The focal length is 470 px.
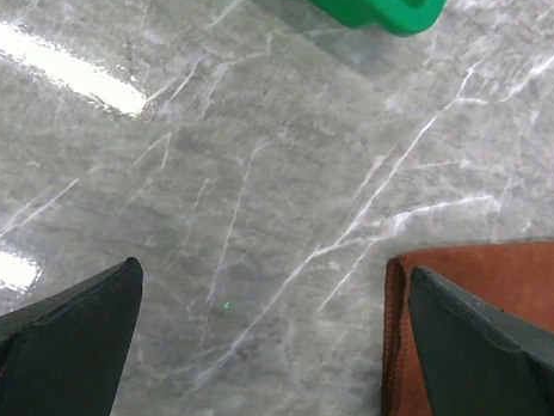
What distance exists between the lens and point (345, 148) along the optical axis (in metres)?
0.29

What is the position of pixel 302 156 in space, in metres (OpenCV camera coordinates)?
(0.016, -0.031, 0.283)

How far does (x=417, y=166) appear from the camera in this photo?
1.030 feet

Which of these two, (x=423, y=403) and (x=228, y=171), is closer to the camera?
(x=228, y=171)

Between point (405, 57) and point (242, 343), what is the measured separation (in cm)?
20.8

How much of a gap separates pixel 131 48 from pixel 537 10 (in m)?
0.29

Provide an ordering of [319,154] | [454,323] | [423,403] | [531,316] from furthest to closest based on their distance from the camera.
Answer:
[531,316] → [423,403] → [319,154] → [454,323]

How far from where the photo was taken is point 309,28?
0.28m

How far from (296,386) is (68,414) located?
21.5cm

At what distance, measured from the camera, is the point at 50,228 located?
238mm

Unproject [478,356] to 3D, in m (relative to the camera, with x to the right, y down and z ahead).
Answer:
(0.041, 0.030, 0.092)

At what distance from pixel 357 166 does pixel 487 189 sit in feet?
0.37

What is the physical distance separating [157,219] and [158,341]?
0.227ft

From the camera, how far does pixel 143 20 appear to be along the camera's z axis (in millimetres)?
244

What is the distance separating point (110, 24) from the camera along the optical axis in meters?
0.24

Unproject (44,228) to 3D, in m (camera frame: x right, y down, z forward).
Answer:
(-0.117, 0.011, 0.237)

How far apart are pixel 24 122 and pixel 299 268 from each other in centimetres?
16.8

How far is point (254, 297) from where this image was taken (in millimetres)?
281

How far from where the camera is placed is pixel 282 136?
0.910 feet

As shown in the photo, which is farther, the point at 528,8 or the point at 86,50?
the point at 528,8

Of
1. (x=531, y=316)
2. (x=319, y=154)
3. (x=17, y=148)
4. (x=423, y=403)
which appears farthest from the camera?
(x=531, y=316)

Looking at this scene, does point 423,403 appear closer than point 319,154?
No

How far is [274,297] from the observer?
0.938 feet
